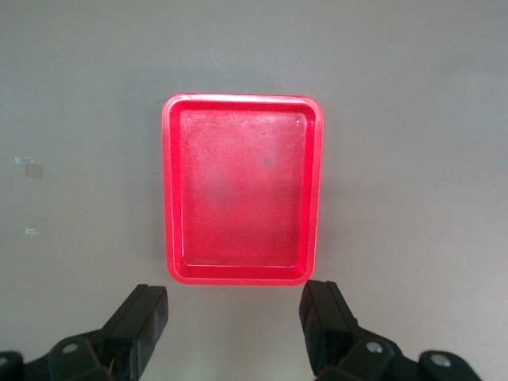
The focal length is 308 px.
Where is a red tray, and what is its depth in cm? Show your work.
Position in the image: (170, 198)
Endpoints: (240, 285), (243, 95)
Size in pixels = √((243 - 240)² + (285 - 95)²) = 190 px
True size ≈ 33.1 cm
Distance from the camera = focal length × true size / size in pixels = 308 × 33.1 / 190 = 53.7 cm
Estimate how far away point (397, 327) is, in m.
0.608
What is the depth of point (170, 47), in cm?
50.6
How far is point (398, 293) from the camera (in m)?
0.594
